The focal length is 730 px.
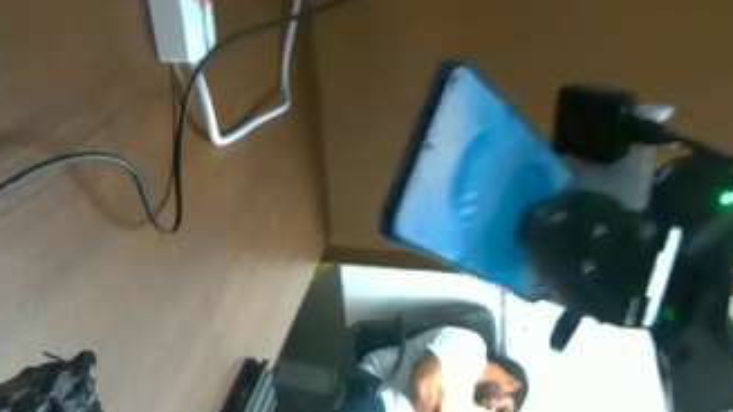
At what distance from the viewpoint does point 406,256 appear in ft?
3.485

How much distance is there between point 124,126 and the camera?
0.515 metres

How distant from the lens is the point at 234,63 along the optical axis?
698 mm

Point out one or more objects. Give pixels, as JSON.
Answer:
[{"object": "thick white cord", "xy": [249, 124]}]

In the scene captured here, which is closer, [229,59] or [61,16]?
[61,16]

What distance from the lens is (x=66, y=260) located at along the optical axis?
18.07 inches

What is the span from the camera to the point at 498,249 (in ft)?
1.117

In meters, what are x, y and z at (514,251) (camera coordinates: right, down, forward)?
(0.073, 0.022, 0.354)

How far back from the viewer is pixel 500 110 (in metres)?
0.309

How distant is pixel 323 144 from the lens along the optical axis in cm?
101.3

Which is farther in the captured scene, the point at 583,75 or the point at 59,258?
the point at 583,75

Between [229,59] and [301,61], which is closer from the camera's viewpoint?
[229,59]

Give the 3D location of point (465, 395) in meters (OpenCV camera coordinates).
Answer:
(0.406, 0.762, 2.987)

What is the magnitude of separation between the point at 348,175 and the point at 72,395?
3.071 feet

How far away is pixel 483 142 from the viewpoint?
0.998ft

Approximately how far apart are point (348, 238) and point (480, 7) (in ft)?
1.271

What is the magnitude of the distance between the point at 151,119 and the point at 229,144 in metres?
0.147

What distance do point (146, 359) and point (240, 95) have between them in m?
0.273
